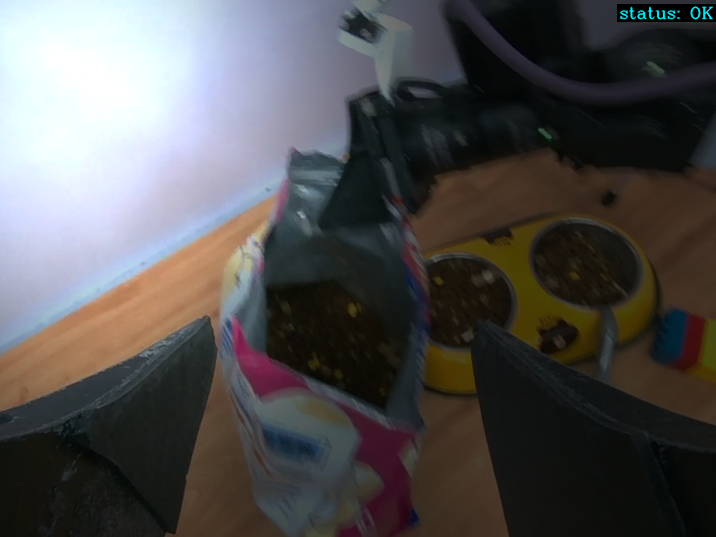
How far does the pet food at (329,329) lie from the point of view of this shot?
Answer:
542 mm
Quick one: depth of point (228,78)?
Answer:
619 mm
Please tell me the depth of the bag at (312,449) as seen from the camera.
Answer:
304 mm
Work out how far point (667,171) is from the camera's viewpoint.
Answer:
293 mm
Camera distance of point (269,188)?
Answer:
779 mm
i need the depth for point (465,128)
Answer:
328 mm
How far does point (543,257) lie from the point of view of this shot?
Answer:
639 mm
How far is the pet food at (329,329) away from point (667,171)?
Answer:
354 mm
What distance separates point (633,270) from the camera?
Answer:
612 mm
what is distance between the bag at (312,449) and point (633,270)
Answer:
499 mm
